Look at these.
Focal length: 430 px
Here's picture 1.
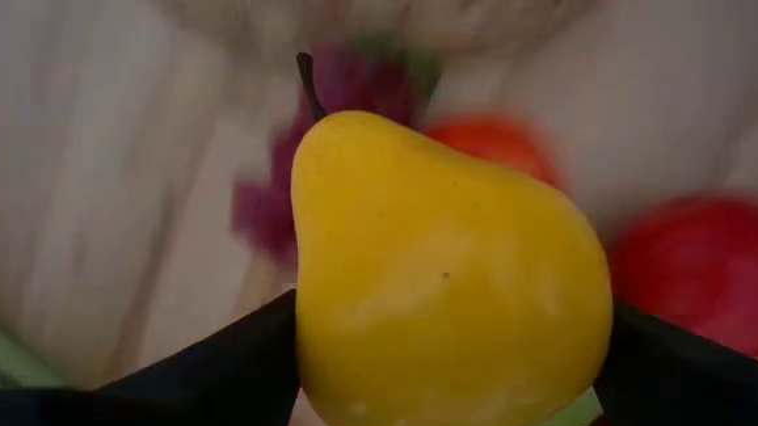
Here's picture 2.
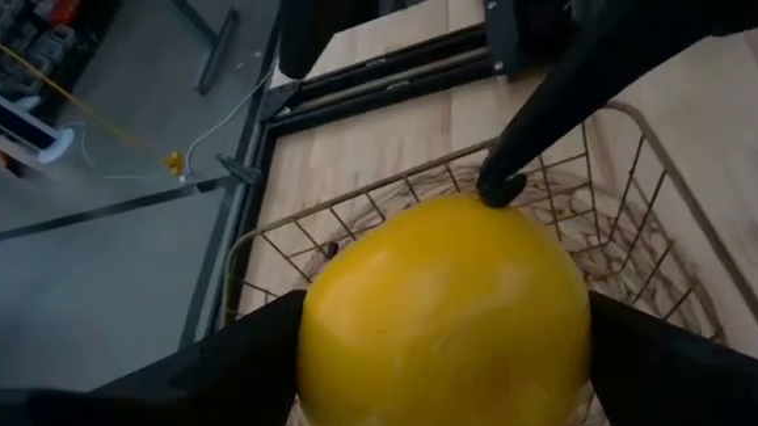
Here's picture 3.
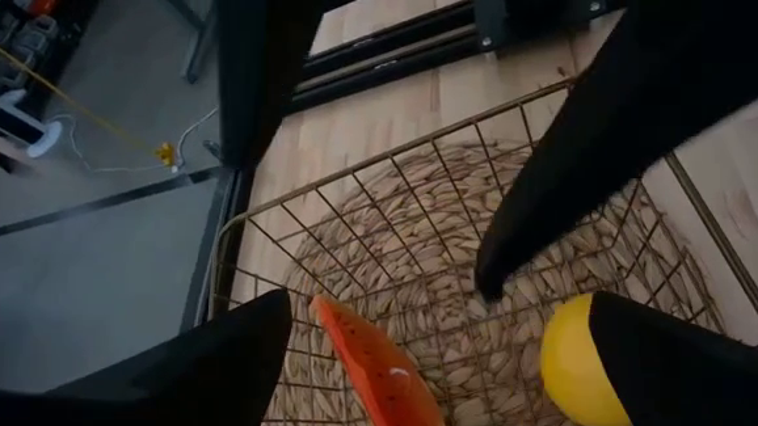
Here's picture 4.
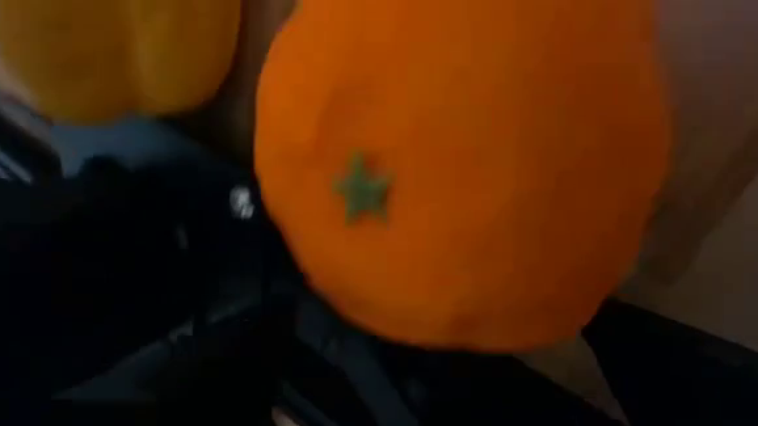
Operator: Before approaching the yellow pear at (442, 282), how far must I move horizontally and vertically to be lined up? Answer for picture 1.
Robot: 0.4 centimeters to the left; 2.3 centimeters up
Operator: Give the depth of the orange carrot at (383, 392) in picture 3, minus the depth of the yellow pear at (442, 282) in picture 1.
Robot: 19.9 centimeters
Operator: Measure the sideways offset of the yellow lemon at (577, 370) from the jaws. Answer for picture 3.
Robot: 8.1 centimeters to the right
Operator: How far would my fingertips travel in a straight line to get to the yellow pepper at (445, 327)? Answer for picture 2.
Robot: 2.9 centimeters
